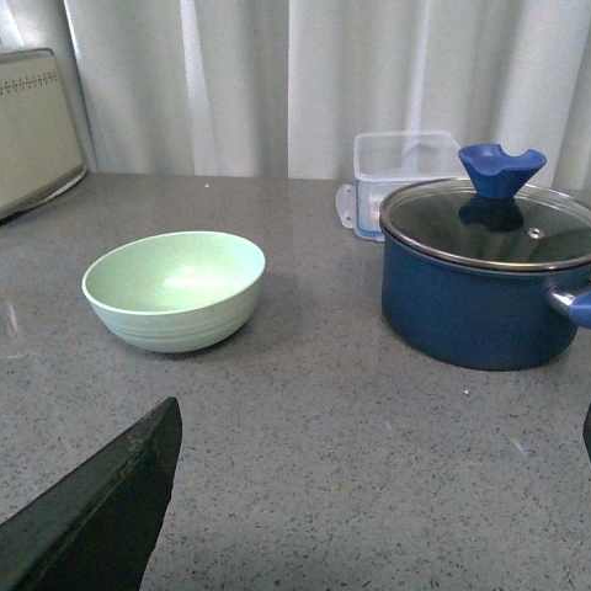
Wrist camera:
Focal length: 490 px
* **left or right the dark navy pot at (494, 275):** Right
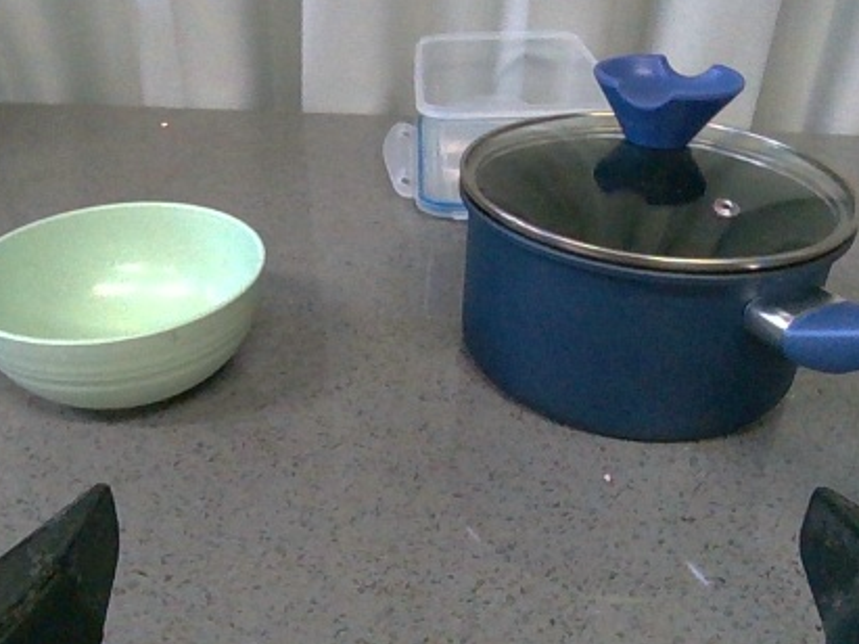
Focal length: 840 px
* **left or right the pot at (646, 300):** Right
